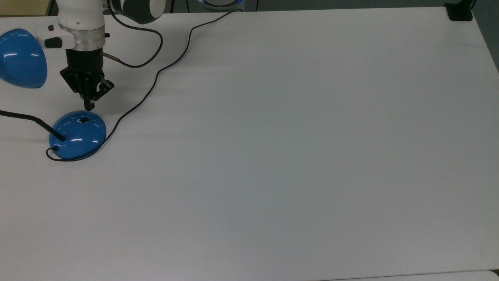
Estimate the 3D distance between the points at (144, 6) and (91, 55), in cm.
15.4
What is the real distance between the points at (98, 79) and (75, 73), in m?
0.054
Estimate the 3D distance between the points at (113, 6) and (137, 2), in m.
0.068
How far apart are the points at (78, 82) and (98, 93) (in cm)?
4.7
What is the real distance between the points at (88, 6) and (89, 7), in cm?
0.4
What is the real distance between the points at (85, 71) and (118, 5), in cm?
15.8
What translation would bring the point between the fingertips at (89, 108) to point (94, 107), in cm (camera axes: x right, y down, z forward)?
1.5, -0.2, -0.8
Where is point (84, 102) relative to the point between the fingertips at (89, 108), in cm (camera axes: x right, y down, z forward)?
-0.1, -1.2, -2.3
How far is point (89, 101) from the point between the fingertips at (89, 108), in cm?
3.1
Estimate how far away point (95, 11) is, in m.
0.675
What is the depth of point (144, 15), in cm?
71.5
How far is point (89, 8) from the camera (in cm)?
66.0
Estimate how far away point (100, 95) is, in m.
0.805
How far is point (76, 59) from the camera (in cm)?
73.1
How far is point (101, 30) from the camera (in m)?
0.711
